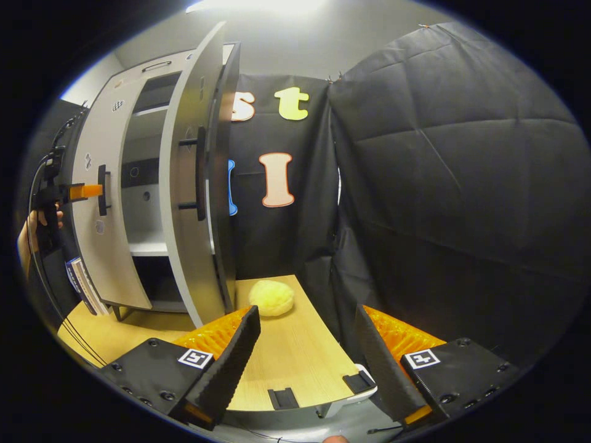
Q1. Find the depth of the spot at pixel x=417, y=92. Answer in a sentence.
A1. The spot at pixel x=417, y=92 lies at roughly 12.0cm from the camera.

Q2. The light wooden tabletop at pixel x=295, y=362 — depth? Answer in a sentence.
A2. From the lens, the light wooden tabletop at pixel x=295, y=362 is about 12.8cm away.

Q3. What distance separates the light wooden tabletop at pixel x=295, y=362 from the spot at pixel x=166, y=174? Answer in a sentence.
A3. The light wooden tabletop at pixel x=295, y=362 and the spot at pixel x=166, y=174 are 17.7cm apart.

Q4. the spot at pixel x=250, y=177 further than 50cm from cam
A4. No

Q5. How far is the spot at pixel x=303, y=322 from where the picture was taken? Answer in a sentence.
A5. The spot at pixel x=303, y=322 lies at roughly 18.9cm from the camera.

